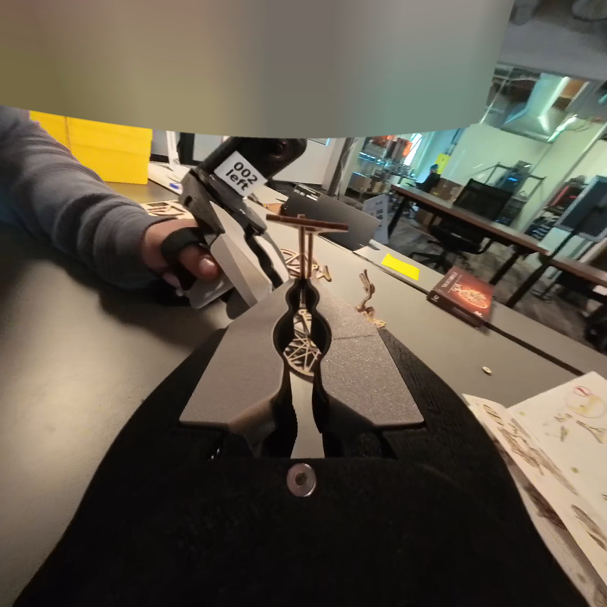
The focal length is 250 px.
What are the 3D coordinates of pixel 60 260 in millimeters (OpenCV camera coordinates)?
(-234, -41, 245)

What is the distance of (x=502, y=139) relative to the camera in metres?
4.78

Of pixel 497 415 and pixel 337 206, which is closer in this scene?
pixel 497 415

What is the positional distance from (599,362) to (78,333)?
746mm

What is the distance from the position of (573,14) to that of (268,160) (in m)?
5.26

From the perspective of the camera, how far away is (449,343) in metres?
0.34

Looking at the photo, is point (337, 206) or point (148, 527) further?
point (337, 206)

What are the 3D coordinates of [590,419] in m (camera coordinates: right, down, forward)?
(0.258, 0.105, 0.229)

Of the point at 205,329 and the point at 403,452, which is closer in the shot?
the point at 403,452

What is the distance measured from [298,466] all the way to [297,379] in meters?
0.17

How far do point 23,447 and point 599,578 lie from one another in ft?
1.09

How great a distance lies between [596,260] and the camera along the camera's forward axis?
11.694ft

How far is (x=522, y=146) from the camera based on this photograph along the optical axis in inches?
183.76

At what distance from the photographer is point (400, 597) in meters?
0.04

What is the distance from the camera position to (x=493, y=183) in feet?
15.95

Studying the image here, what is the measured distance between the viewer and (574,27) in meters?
3.06

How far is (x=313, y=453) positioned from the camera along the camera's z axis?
0.557ft
